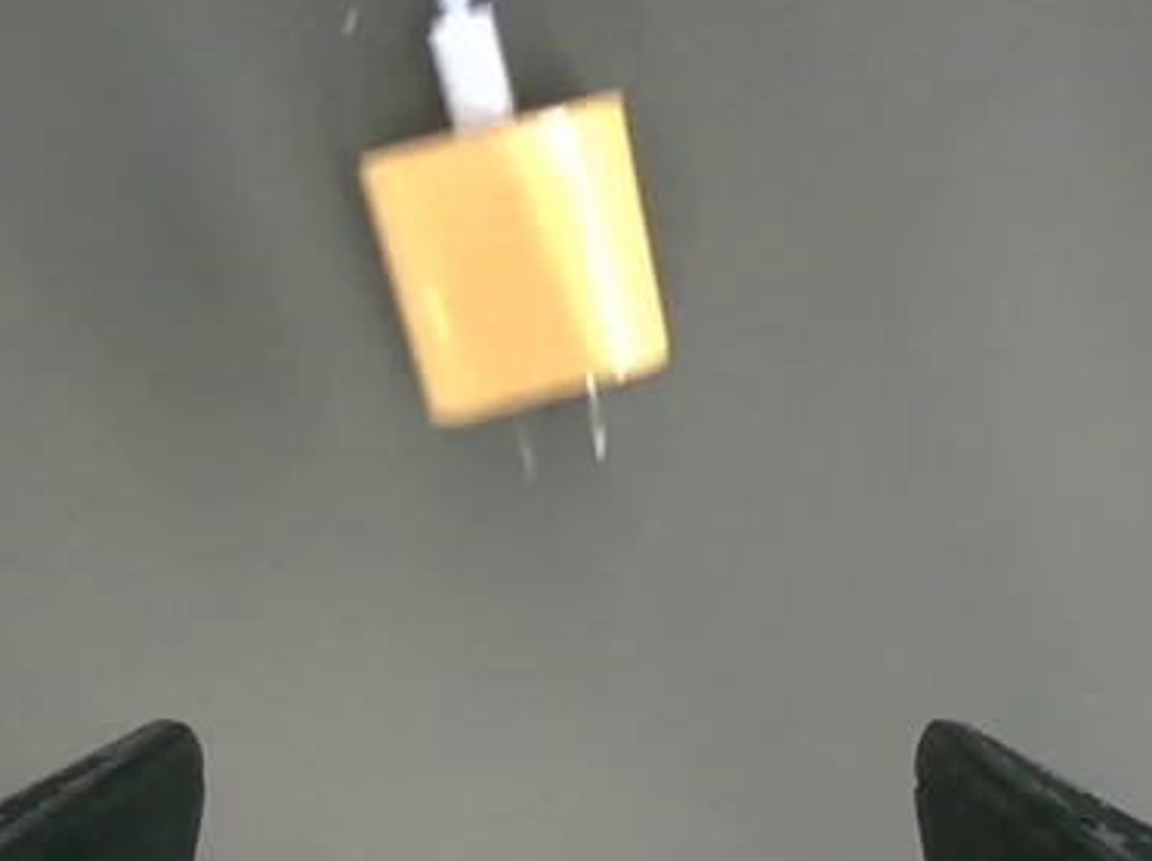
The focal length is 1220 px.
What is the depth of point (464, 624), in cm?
23.7
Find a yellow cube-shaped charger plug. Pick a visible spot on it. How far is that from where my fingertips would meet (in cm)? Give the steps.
Where the fingertips would meet: at (556, 745), depth ≈ 14.9 cm
Yellow cube-shaped charger plug: at (514, 232), depth ≈ 18.9 cm
Forward = object depth - fingertip depth = 18.9 - 14.9 = 4.0 cm
Right of the fingertips ≈ -0.8 cm
Down from the fingertips ≈ -7.5 cm
Straight-line distance = sqrt(forward^2 + right^2 + down^2) = sqrt(4.0^2 + (-0.8)^2 + (-7.5)^2) = 8.5 cm
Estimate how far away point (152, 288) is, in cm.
20.4
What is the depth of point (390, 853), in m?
0.25
